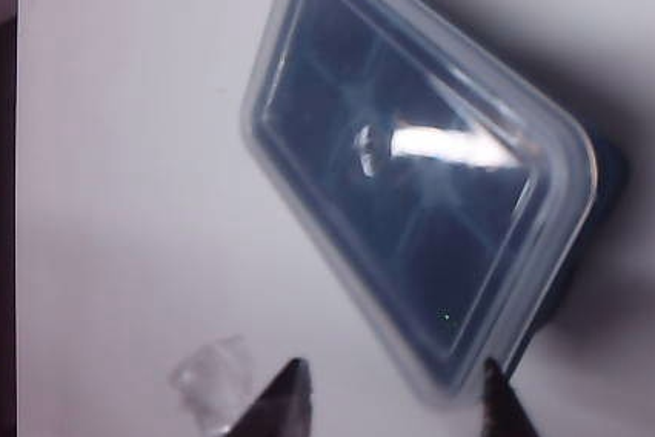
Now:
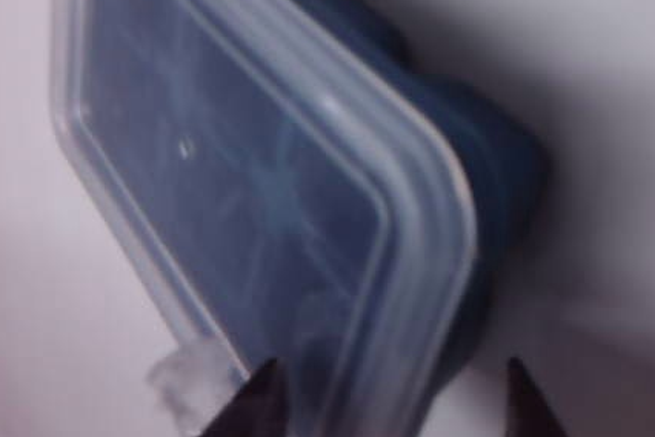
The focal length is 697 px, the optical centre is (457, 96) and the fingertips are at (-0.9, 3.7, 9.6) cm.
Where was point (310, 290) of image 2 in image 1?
[457, 242]
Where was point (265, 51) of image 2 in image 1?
[448, 66]
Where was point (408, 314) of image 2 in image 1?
[538, 251]
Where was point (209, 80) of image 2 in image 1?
[385, 96]
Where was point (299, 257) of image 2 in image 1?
[449, 220]
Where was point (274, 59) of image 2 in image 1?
[455, 71]
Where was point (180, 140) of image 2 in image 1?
[355, 140]
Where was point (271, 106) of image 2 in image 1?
[444, 108]
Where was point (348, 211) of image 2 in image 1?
[498, 183]
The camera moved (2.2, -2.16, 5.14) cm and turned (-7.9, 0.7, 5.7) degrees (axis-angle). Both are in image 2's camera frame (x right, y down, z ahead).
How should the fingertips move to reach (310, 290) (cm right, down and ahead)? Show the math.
Same point in image 1: (457, 242)
Lens distortion: small
Corrected for the turn = (457, 242) rotated by (7.9, -0.7, -5.7) degrees = (458, 144)
Shift in x = 458 - 310 = 148 px
Pixels from centre = 458 - 457 = 1 px
Depth = (focal length × move right - pixels from centre × move ahead) / shift = (697 × 2.2 - 1 × 5.14) / 148 = (1533.4 - 5.14) / 148 = 1528.26 / 148 = 10.3 cm
Right of the camera = (x - centre x) × depth / focal length = (310 - 457) × 10.3 / 697 = -2.2 cm
Down from the camera = (y - centre y) × depth / focal length = (290 - 96) × 10.3 / 697 = 2.9 cm
From the fingertips = (right, down, depth) - fingertips = (-2.2, 2.9, 10.3) - (-0.9, 3.7, 9.6) = (-1.3, -0.8, 0.7) cm
Between the fingers? maybe
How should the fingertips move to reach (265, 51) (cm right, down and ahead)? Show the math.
Same point in image 1: (448, 66)
Lens distortion: small
Corrected for the turn = (448, 66) rotated by (7.9, -0.7, -5.7) degrees = (431, -30)
Shift in x = 431 - 265 = 166 px
Pixels from centre = 431 - 457 = -26 px
Depth = (focal length × move right - pixels from centre × move ahead) / shift = (697 × 2.2 - (-26) × 5.14) / 166 = (1533.4 - (-133.64)) / 166 = 1667.04 / 166 = 10.0 cm
Right of the camera = (x - centre x) × depth / focal length = (265 - 457) × 10.0 / 697 = -2.8 cm
Down from the camera = (y - centre y) × depth / focal length = (51 - 96) × 10.0 / 697 = -0.6 cm
From the fingertips = (right, down, depth) - fingertips = (-2.8, -0.6, 10.0) - (-0.9, 3.7, 9.6) = (-1.9, -4.3, 0.4) cm
Between the fingers? no
